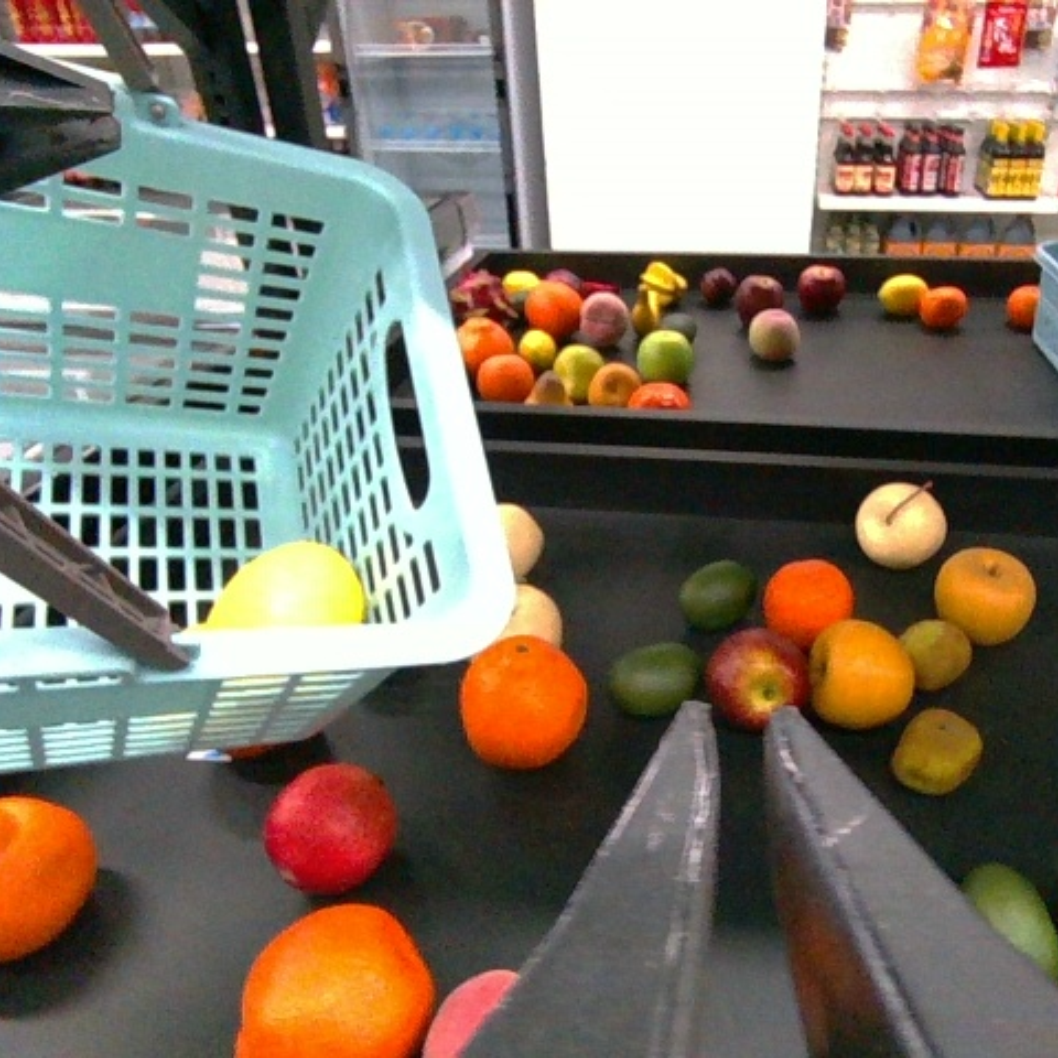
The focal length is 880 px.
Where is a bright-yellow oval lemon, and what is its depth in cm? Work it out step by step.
Location: (285, 587)
Endpoints: (223, 588), (360, 581)
Size in the image = sqrt((360 - 223)**2 + (588 - 581)**2) = 137 px
True size ~ 6.5 cm
Distance from the camera = focal length * true size / size in the image = 880 * 6.5 / 137 = 41.8 cm
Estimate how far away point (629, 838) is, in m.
0.075
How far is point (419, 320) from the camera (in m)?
0.409
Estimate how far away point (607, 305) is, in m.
1.544
